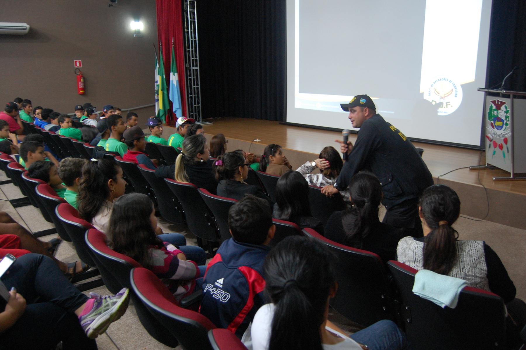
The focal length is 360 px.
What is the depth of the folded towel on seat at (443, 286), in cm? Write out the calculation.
Endpoints: (416, 272), (467, 286)
Real size: about 17.8 cm
Apparent size = sqrt((467 - 416)^2 + (286 - 272)^2) = 53 px
Depth = focal length * real size / apparent size = 360 * 17.8 / 53 = 120.9 cm
